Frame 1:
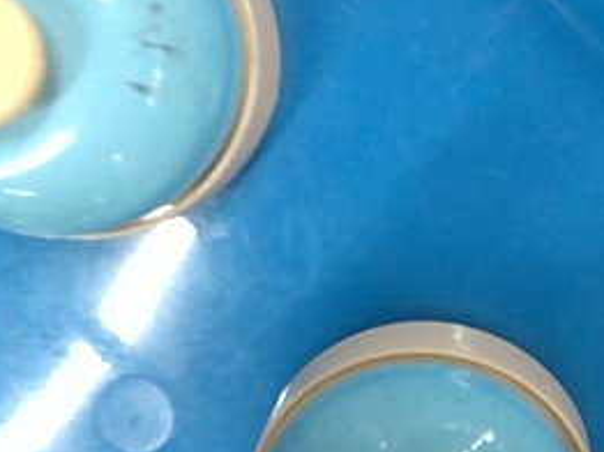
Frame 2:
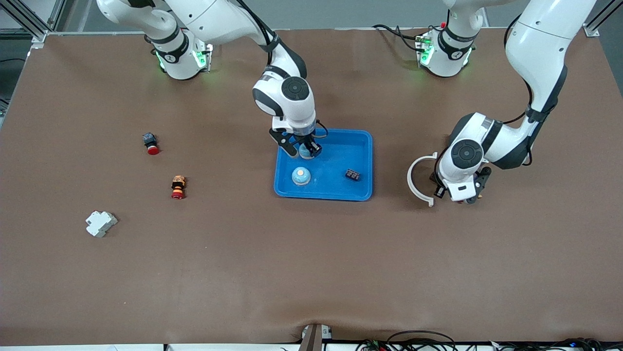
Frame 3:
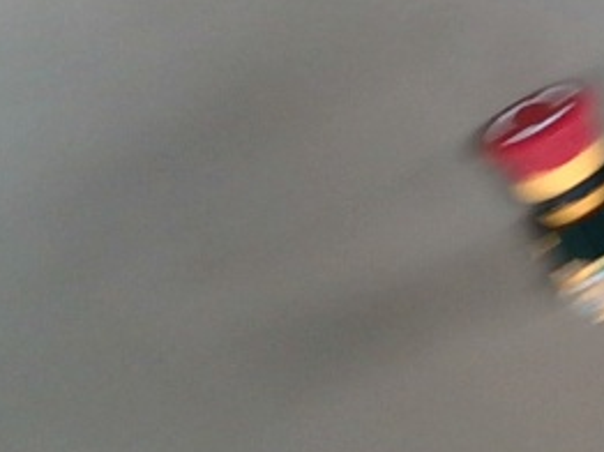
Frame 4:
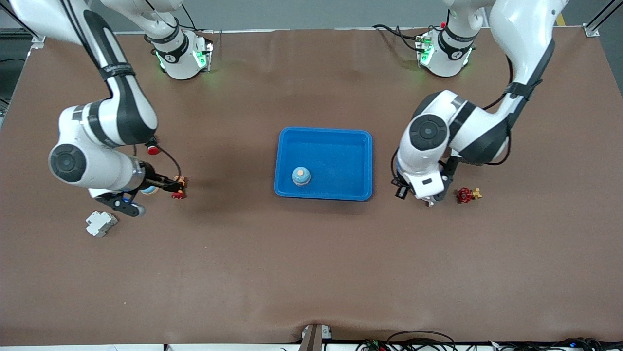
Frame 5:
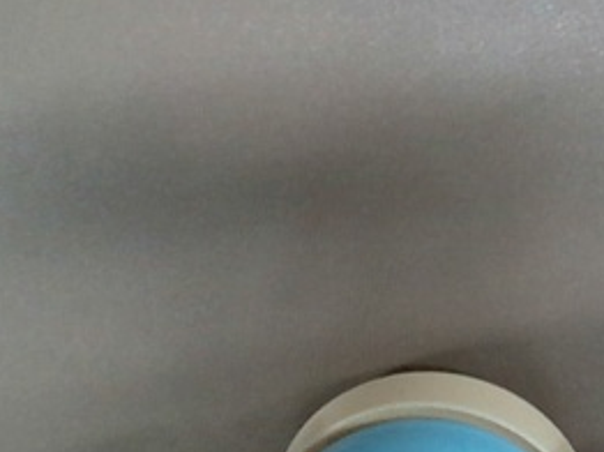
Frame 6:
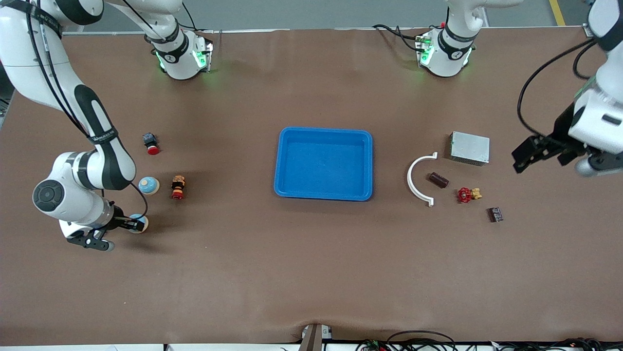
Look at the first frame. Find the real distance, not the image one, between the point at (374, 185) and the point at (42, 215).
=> Roughly 5.6 centimetres in a straight line.
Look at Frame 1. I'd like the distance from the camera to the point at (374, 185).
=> Maybe 16.6 centimetres.
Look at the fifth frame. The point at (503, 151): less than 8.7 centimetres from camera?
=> no
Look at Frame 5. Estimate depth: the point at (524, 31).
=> Estimated at 16.6 centimetres.
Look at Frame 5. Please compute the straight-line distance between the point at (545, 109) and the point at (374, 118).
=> Close to 3.3 centimetres.
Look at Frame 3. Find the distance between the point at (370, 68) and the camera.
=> The depth is 30.3 centimetres.
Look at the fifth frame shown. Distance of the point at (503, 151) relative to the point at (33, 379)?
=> Roughly 10.5 centimetres in a straight line.
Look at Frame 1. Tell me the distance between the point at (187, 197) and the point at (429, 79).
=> 4.7 centimetres or so.
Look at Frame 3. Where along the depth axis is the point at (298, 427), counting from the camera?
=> It's roughly 36.3 centimetres from the lens.
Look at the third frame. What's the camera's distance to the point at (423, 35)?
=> 29.7 centimetres or so.
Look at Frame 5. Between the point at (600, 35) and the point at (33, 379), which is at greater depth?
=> It's the point at (33, 379).
